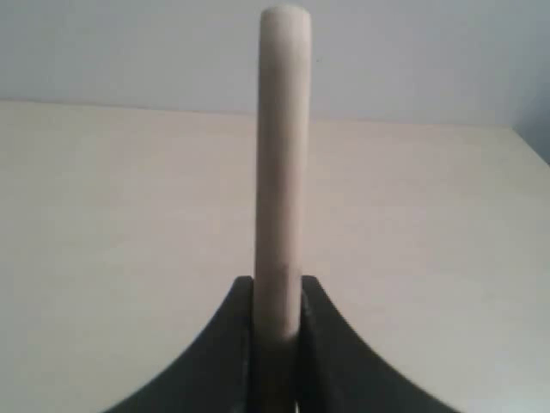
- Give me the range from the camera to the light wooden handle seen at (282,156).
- roughly 3.3 inches
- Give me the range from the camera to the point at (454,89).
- roughly 21.9 inches
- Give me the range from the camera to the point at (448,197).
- roughly 19.1 inches
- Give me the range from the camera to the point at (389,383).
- roughly 2.7 inches
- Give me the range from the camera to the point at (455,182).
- roughly 20.0 inches
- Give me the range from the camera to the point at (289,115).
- roughly 3.3 inches
